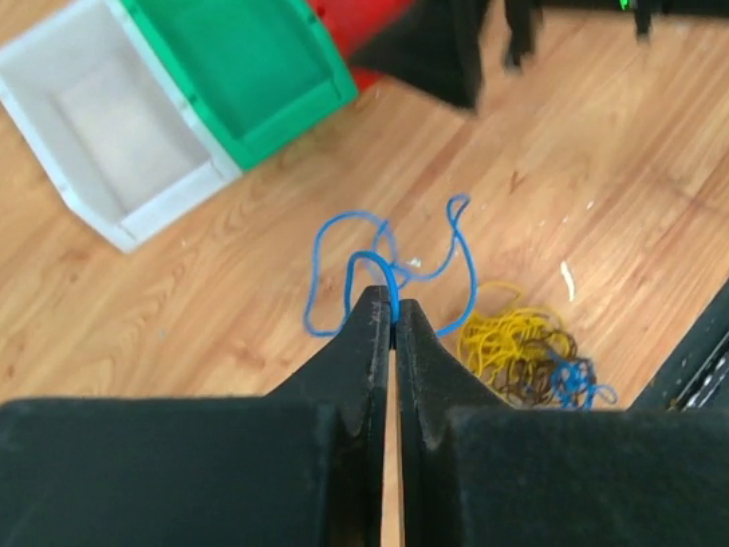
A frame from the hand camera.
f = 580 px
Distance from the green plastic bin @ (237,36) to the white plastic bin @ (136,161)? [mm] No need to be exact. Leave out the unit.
148
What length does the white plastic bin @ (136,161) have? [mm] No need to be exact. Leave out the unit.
186
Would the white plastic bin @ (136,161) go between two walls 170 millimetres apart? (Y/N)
Y
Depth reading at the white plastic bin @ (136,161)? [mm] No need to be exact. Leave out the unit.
524
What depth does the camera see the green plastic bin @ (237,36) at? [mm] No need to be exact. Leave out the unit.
536
